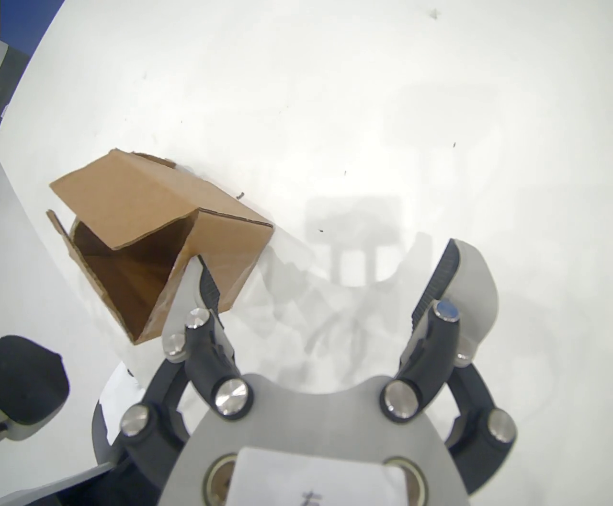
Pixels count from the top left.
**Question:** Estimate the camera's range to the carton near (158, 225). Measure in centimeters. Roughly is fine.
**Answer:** Its depth is about 10 cm.

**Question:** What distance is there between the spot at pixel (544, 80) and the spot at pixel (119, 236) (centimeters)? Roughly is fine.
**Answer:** I get 27 cm.

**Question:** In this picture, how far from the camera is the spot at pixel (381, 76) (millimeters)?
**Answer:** The spot at pixel (381, 76) sits about 169 mm away.

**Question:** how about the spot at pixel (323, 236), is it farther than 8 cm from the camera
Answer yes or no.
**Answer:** Yes

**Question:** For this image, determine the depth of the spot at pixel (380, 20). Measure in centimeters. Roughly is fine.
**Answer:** The depth is 17 cm.

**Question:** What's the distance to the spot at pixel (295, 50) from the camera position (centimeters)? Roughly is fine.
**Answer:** It's about 19 cm away.

